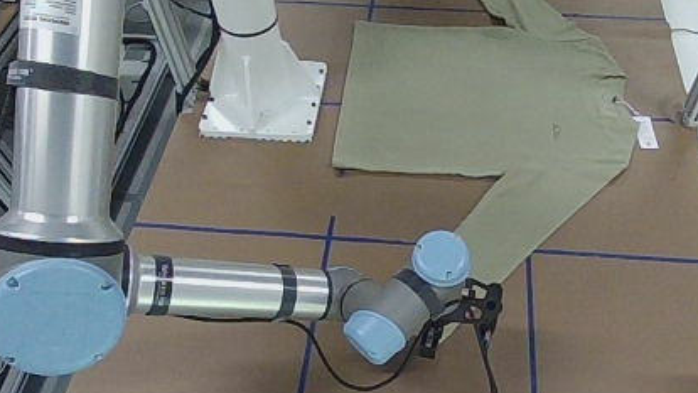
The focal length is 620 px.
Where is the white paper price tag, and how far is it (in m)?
(646, 135), 1.422 m
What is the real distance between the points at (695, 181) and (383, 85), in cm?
74.7
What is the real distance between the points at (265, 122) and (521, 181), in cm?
59.2
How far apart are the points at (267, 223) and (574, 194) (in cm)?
64.3
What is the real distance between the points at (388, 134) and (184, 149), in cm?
45.7
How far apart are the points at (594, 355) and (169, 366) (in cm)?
74.8
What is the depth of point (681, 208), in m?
1.299
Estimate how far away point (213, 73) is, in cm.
141.1
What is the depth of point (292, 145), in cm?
139.8
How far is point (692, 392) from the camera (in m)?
1.062
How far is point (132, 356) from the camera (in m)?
1.100
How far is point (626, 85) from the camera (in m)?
1.518
